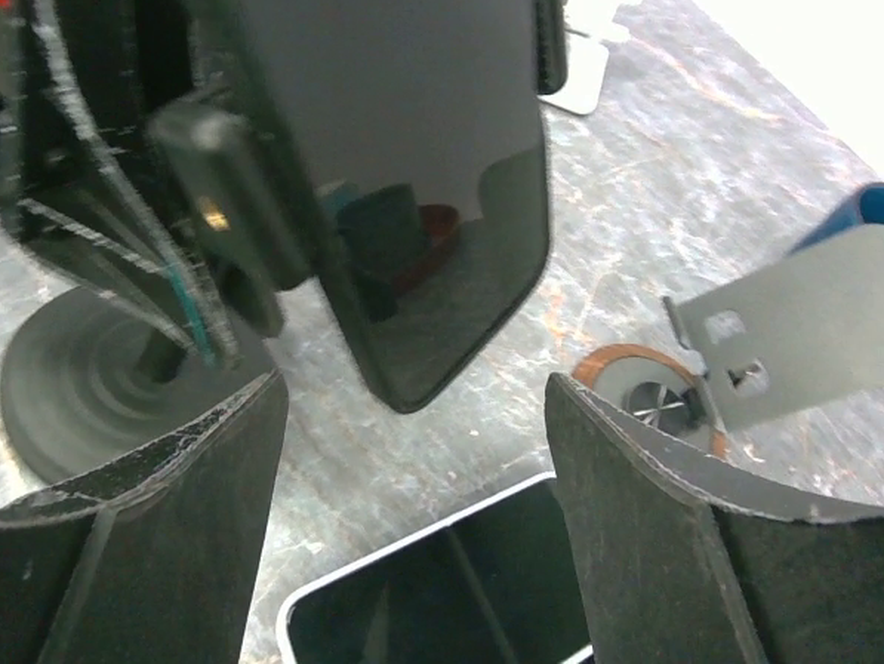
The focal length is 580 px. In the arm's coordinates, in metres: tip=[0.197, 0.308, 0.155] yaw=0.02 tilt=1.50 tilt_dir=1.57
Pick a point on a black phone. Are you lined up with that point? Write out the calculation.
Black phone: at (382, 70)
Going straight down, the gripper lands at: (416, 390)
Offset right in the image: about -0.022 m
Offset up in the image: about 0.023 m
Image right, in the arm's axes = (cos(yaw), sin(yaw)) = (cos(0.02), sin(0.02)) = (1.000, 0.020)
Image up, in the arm's axes = (-sin(yaw), cos(yaw)) = (-0.020, 1.000)
Move = offset right * image right + offset up * image up = -0.022 * (1.000, 0.020) + 0.023 * (-0.020, 1.000) = (-0.022, 0.023) m
Target = tip + move = (0.197, 0.308) + (-0.022, 0.023) = (0.175, 0.331) m
Distance to move = sqrt((-0.022)^2 + 0.023^2) = 0.032 m
Lined up (within 0.02 m)? 0.032 >= 0.02, so no
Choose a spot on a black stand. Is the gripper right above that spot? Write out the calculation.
Black stand: at (95, 386)
Going straight down, the gripper lands at: (416, 390)
Offset right in the image: about -0.114 m
Offset up in the image: about 0.046 m
Image right, in the arm's axes = (cos(yaw), sin(yaw)) = (cos(0.02), sin(0.02)) = (1.000, 0.020)
Image up, in the arm's axes = (-sin(yaw), cos(yaw)) = (-0.020, 1.000)
Move = offset right * image right + offset up * image up = -0.114 * (1.000, 0.020) + 0.046 * (-0.020, 1.000) = (-0.115, 0.044) m
Target = tip + move = (0.197, 0.308) + (-0.115, 0.044) = (0.082, 0.352) m
Distance to move = sqrt((-0.115)^2 + 0.044^2) = 0.123 m
Lined up (within 0.02 m)? 0.123 >= 0.02, so no
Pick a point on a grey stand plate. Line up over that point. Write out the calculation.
Grey stand plate: at (797, 337)
Going straight down, the gripper lands at: (416, 390)
Offset right in the image: about 0.175 m
Offset up in the image: about 0.064 m
Image right, in the arm's axes = (cos(yaw), sin(yaw)) = (cos(0.02), sin(0.02)) = (1.000, 0.020)
Image up, in the arm's axes = (-sin(yaw), cos(yaw)) = (-0.020, 1.000)
Move = offset right * image right + offset up * image up = 0.175 * (1.000, 0.020) + 0.064 * (-0.020, 1.000) = (0.174, 0.068) m
Target = tip + move = (0.197, 0.308) + (0.174, 0.068) = (0.371, 0.376) m
Distance to move = sqrt(0.174^2 + 0.068^2) = 0.187 m
Lined up before moving (within 0.02 m)? 0.187 >= 0.02, so no
